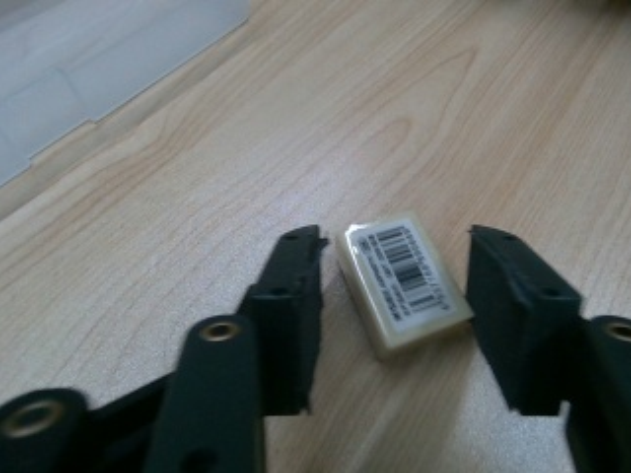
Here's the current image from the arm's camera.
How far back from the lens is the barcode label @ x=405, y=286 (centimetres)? I'd say 10.3 cm.
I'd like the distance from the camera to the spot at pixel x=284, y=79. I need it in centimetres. 15.7 cm from the camera.
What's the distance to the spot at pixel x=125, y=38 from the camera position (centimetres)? Depth: 16.7 cm.
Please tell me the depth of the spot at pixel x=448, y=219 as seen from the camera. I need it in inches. 5.0 in from the camera.
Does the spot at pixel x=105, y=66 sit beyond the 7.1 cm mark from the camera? Yes
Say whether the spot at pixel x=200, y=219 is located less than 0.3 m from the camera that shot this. Yes
